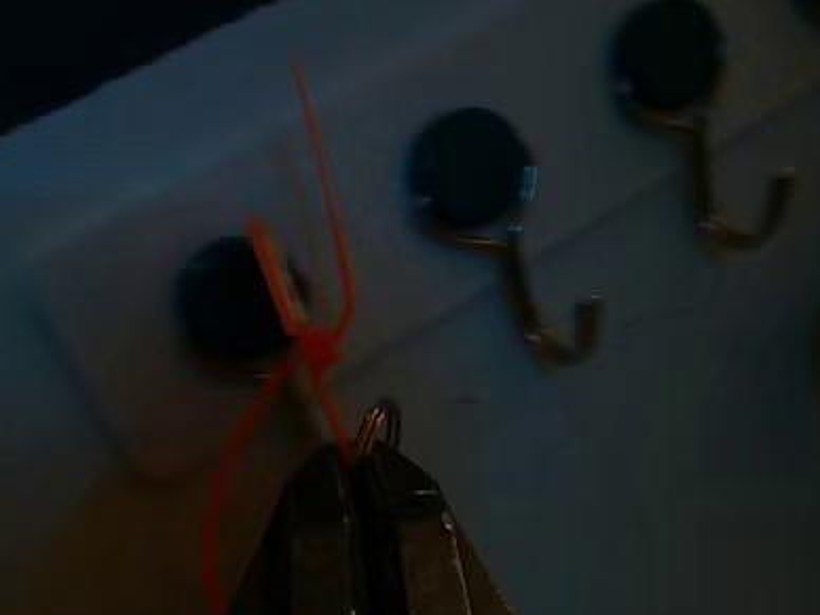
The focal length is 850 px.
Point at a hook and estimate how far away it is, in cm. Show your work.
Location: (472, 174)
Edges: (439, 117), (563, 365)
Apparent span = √((563 − 439)² + (365 − 117)²) = 277 px
True span ≈ 4.7 cm
Distance from the camera = focal length × true span ÷ apparent span = 850 × 4.7 ÷ 277 = 14.4 cm
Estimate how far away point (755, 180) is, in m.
0.15
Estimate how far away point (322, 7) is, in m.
0.13
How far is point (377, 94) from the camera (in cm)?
13.3
